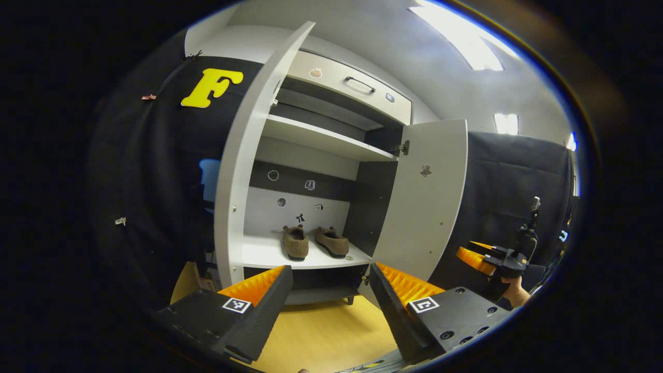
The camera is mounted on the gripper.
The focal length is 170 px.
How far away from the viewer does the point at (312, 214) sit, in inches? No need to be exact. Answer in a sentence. The distance from the camera to the point at (312, 214) is 29 inches.
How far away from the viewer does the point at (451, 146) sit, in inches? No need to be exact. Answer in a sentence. The distance from the camera to the point at (451, 146) is 14 inches.
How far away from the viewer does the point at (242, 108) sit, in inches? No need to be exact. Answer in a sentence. The distance from the camera to the point at (242, 108) is 5 inches.
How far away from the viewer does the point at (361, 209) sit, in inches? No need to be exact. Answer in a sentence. The distance from the camera to the point at (361, 209) is 28 inches.
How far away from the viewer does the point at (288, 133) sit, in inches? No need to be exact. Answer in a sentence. The distance from the camera to the point at (288, 133) is 20 inches.
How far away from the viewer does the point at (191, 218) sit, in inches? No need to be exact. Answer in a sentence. The distance from the camera to the point at (191, 218) is 25 inches.
